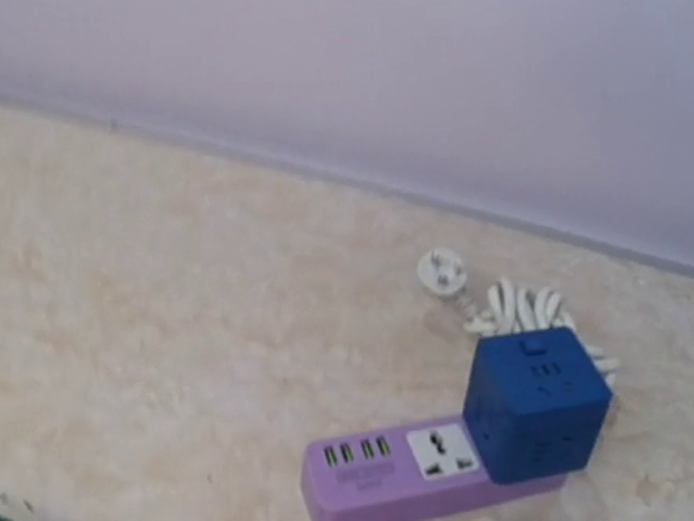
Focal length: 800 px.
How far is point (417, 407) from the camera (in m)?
0.507
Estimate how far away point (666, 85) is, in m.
0.575
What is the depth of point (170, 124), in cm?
80.8
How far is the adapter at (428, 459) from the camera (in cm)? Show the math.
True size: about 5.7 cm
Endpoints: (421, 421), (440, 517)
Size in the image = sqrt((440 - 421)^2 + (517 - 421)^2) = 98 px
Depth = focal length * true size / size in the image = 800 * 5.7 / 98 = 46.5 cm
